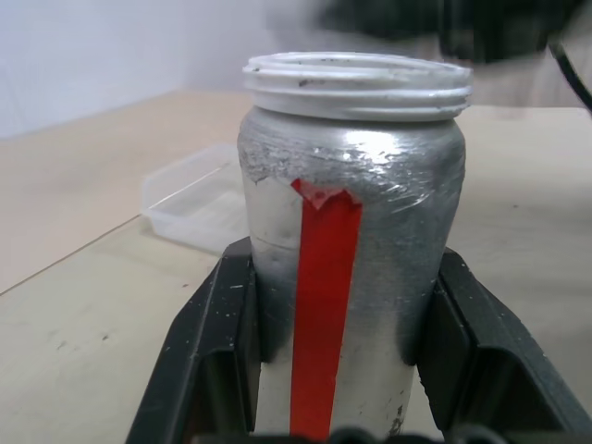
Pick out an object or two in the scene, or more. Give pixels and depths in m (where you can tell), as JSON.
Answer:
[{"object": "jar", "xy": [347, 240], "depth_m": 0.061}, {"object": "clear box", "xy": [199, 199]}]

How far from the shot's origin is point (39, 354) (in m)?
0.194

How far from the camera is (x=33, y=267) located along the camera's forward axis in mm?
266

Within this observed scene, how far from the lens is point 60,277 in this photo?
0.254 m

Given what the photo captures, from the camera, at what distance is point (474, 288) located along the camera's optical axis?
71mm

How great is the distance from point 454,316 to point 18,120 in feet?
2.418

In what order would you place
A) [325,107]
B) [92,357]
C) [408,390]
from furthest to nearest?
[92,357]
[408,390]
[325,107]

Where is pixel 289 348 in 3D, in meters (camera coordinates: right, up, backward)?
(-0.002, -0.026, -0.076)

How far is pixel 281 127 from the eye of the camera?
0.202 feet

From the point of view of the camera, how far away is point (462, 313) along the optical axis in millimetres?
65

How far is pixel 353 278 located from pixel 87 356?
18.7 centimetres

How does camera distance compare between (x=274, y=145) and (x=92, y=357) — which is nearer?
(x=274, y=145)

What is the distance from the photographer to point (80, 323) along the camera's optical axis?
0.214m

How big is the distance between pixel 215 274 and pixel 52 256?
26.5 cm

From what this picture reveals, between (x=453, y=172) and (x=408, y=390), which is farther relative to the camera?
(x=408, y=390)

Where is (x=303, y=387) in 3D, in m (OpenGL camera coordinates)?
(0.001, -0.034, -0.075)

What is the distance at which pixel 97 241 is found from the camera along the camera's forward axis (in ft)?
0.957

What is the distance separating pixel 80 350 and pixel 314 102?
0.203 meters
